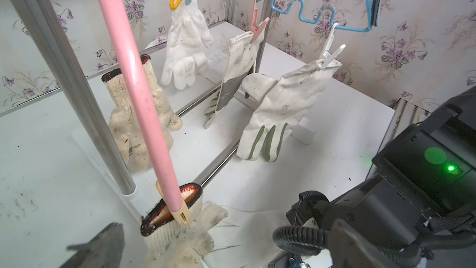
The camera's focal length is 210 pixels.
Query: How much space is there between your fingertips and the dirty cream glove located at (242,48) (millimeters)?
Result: approximately 332 millimeters
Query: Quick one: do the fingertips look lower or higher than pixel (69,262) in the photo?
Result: higher
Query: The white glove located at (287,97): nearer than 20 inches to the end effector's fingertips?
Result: yes
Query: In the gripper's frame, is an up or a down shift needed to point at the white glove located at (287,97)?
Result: down
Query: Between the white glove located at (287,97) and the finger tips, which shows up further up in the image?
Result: the white glove located at (287,97)
